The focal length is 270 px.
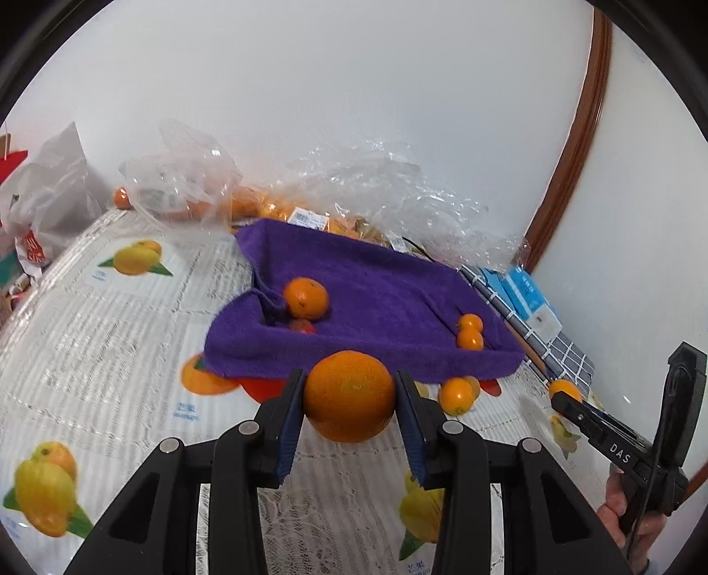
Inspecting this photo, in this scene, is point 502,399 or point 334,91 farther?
point 334,91

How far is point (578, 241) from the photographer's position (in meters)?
0.546

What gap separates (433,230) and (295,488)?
1.707ft

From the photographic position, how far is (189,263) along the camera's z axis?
252 mm

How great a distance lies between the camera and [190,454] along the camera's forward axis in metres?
0.064

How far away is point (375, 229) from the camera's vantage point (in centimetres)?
45.7

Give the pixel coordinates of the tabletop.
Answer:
(110,345)

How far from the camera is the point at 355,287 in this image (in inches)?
13.16

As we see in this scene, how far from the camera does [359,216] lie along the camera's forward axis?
46.0cm

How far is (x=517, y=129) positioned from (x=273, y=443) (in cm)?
76.5

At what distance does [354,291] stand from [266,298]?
142 mm

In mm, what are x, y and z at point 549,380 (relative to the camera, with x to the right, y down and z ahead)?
(302, 111, 319)

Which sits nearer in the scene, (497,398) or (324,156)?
(497,398)

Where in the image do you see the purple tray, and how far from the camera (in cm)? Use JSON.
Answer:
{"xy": [389, 304], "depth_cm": 33.2}

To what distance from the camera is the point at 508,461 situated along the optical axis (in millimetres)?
61

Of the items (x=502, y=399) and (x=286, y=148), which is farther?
(x=286, y=148)

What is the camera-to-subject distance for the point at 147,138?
31.7 centimetres

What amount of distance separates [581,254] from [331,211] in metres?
0.681

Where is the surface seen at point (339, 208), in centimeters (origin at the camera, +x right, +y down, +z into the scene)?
(-1.8, -16.4, 43.6)
